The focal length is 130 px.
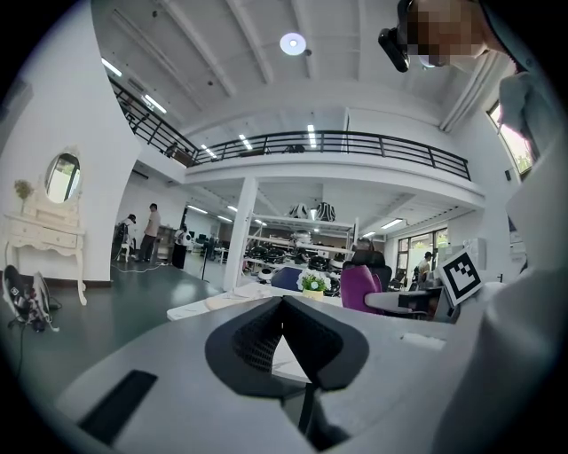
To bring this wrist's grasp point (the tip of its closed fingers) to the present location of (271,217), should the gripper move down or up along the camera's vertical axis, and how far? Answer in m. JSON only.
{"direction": "up", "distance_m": 0.258}

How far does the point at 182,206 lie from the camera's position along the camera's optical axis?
452.7cm

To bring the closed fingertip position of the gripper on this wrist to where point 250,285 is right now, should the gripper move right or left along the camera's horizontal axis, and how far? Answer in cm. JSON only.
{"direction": "left", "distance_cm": 22.5}

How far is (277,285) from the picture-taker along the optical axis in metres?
1.447

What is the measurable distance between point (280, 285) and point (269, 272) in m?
1.071

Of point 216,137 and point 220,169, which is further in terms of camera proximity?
point 216,137

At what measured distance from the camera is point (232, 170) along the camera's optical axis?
285.3 centimetres

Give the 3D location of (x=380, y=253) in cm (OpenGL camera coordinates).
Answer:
(101.6, -25.4, -119.4)

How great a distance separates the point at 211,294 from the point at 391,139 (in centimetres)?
485.8

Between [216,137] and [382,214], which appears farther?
[216,137]

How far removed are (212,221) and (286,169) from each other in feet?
16.136

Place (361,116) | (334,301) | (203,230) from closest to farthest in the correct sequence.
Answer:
1. (334,301)
2. (361,116)
3. (203,230)

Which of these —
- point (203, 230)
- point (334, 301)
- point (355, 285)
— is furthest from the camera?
point (203, 230)

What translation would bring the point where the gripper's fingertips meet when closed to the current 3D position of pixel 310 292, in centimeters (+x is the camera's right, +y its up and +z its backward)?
(14.5, -29.3, -56.9)

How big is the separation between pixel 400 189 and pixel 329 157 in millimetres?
1396

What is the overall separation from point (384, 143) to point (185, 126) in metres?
7.808

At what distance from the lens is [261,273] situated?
235.4cm

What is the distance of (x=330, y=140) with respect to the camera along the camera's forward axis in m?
2.571

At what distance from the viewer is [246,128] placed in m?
5.479

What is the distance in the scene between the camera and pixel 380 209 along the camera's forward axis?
3.402m

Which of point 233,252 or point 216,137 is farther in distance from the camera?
point 216,137

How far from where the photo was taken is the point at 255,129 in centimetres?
555.8

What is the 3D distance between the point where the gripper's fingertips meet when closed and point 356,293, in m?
0.180

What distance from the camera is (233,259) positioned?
2412mm

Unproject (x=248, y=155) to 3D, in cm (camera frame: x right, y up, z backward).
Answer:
(-89.2, 192.4, -320.4)

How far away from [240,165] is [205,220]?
4.003 metres

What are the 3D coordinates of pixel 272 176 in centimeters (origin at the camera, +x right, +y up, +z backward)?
(-17.7, 102.3, -248.6)
